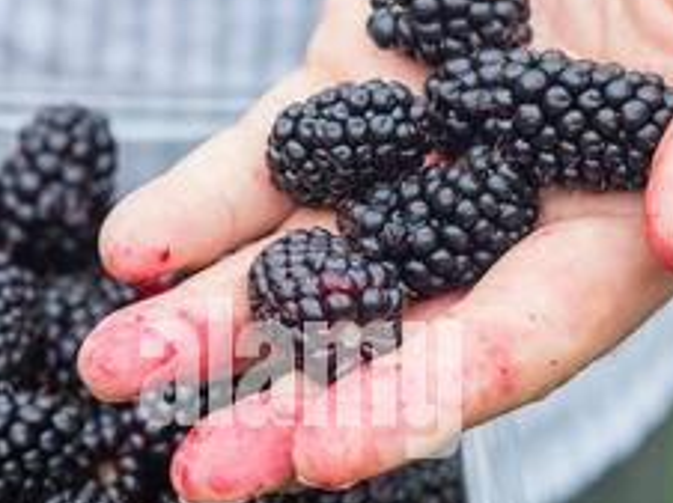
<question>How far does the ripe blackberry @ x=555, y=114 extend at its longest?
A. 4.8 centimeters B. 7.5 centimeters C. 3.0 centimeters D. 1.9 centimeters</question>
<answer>C. 3.0 centimeters</answer>
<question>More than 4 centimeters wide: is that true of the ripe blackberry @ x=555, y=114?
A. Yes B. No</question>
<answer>B. No</answer>
